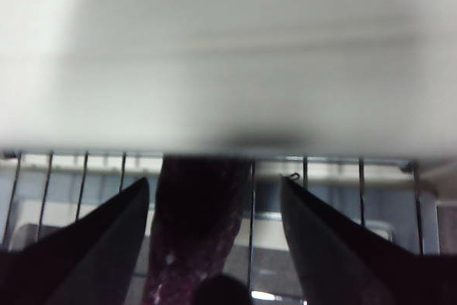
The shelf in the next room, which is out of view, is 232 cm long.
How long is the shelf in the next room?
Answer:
The shelf in the next room is 232 cm long.
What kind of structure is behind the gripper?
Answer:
A rack of thin wires
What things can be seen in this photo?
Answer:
There are dark gripper fingers, a dark purple object, thin dark wires and a blurry white shape.
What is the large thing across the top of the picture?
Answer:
It is a blurry white or pale grey shape, too close to the camera to make out clearly.
